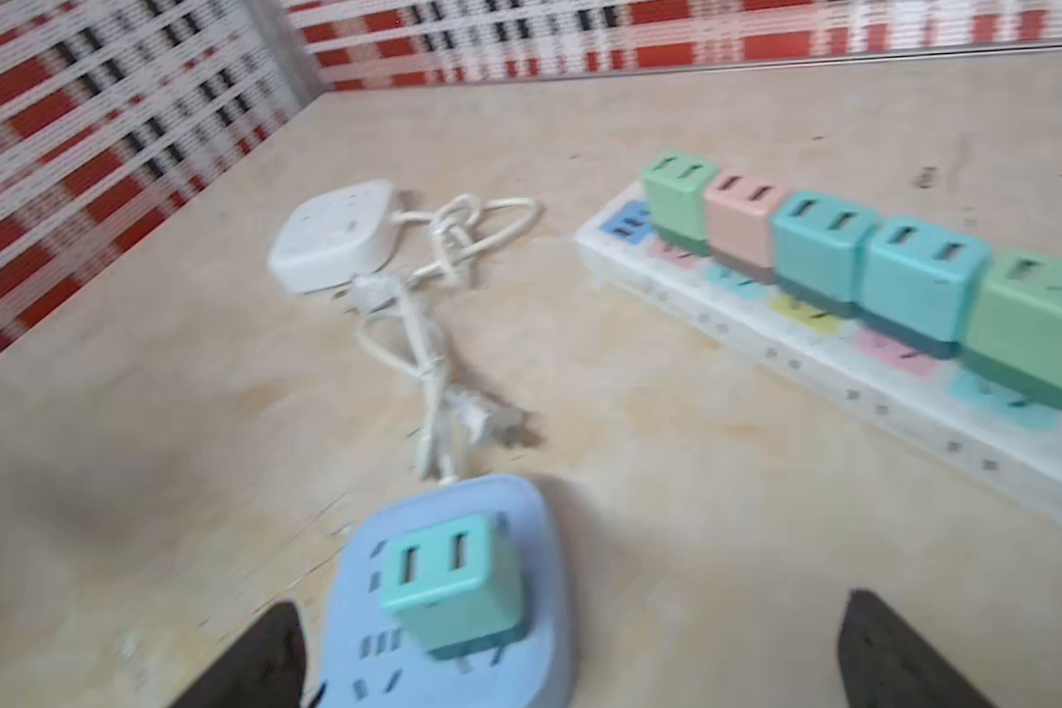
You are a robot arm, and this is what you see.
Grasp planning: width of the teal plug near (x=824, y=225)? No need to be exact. It measures about 4 cm.
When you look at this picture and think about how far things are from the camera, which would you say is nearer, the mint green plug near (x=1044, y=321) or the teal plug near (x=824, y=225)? The mint green plug is nearer the lens.
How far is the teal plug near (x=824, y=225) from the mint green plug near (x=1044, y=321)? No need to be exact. approx 8 cm
